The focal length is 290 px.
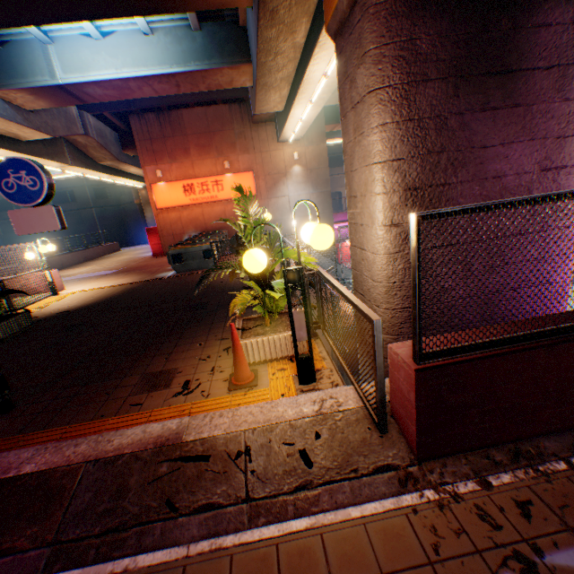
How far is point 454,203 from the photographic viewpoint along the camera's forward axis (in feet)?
12.3

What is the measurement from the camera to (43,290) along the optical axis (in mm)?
12188

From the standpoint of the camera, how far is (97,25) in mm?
10055

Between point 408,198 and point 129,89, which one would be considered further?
point 129,89

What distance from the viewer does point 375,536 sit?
7.02ft

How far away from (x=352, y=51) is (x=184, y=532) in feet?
17.8

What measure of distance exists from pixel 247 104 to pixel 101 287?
46.6 ft

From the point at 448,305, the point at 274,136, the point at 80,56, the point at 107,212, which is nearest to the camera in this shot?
the point at 448,305

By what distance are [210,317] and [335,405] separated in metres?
4.23

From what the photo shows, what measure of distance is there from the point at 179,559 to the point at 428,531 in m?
1.88

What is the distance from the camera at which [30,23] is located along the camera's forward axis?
294 inches

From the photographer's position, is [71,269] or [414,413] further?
[71,269]

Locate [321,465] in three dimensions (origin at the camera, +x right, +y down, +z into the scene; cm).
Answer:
(32, 165, 266)

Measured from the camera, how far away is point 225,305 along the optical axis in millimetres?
7430

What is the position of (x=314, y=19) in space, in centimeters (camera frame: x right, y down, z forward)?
(71, -691, 741)

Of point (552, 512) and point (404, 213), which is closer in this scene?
point (552, 512)

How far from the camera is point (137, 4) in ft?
24.0

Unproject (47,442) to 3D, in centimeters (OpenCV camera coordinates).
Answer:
(-278, 181, 334)

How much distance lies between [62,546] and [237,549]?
1.46 meters

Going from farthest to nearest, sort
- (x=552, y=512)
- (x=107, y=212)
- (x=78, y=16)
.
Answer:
(x=107, y=212) > (x=78, y=16) > (x=552, y=512)

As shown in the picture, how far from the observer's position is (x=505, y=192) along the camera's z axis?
3.78m

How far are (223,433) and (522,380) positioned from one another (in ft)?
9.42

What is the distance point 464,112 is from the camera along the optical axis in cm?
346
